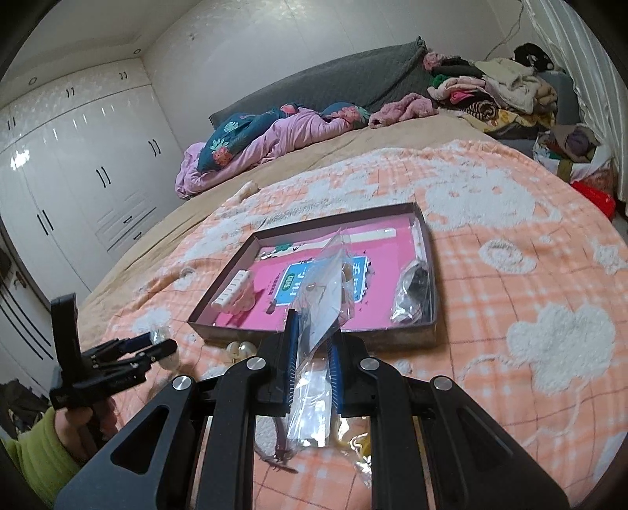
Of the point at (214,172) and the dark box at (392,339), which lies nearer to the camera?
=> The dark box at (392,339)
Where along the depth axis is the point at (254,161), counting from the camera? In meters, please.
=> 1.50 m
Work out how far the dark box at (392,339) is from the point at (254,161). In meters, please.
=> 1.57 m
